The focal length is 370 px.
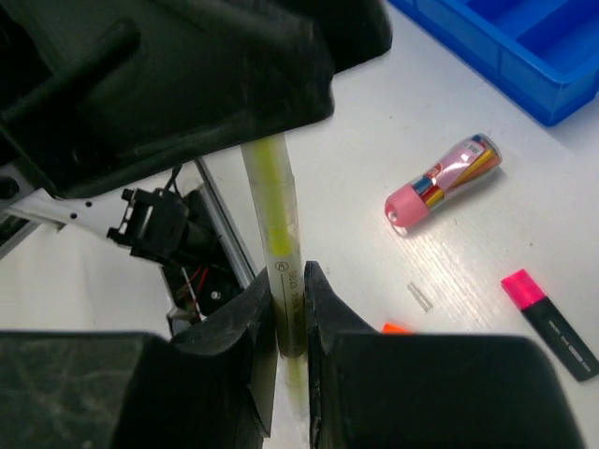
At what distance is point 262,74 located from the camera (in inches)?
2.40

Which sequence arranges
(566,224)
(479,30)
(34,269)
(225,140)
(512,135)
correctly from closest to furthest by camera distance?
(225,140)
(566,224)
(479,30)
(512,135)
(34,269)

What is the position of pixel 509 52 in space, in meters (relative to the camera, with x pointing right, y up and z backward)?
(0.207, 0.174, -0.373)

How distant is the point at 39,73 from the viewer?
0.09m

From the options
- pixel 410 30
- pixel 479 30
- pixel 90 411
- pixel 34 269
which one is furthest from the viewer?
pixel 34 269

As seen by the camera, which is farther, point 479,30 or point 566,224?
point 479,30

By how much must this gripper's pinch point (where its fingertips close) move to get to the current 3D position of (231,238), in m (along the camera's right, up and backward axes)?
(-0.104, -0.006, -0.381)

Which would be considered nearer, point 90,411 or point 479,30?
point 90,411

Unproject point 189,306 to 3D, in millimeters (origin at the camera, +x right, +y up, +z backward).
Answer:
(-167, -119, -517)

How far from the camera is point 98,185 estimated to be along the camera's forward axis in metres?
0.09

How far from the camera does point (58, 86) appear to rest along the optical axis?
86 mm

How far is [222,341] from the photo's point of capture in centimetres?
7.0

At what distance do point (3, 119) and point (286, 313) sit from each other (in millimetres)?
85

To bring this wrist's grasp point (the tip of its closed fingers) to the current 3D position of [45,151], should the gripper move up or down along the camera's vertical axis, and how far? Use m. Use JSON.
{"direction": "up", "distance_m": 0.037}

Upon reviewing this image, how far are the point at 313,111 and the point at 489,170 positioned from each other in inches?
15.13

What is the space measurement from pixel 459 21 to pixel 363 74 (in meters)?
0.15

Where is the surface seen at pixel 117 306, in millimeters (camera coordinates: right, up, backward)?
(-305, -135, -583)

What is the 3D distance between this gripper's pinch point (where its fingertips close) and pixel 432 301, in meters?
0.29

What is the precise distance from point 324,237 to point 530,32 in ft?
1.06

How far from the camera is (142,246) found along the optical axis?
16.11 inches

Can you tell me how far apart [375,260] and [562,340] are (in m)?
0.19

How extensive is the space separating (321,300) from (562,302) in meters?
0.35

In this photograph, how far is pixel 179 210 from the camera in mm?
441

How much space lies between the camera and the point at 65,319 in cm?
62.3

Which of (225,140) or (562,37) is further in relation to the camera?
(562,37)

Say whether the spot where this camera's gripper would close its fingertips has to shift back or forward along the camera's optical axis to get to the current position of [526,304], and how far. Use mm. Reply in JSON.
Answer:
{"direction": "forward", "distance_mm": 196}

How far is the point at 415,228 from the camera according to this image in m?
0.43
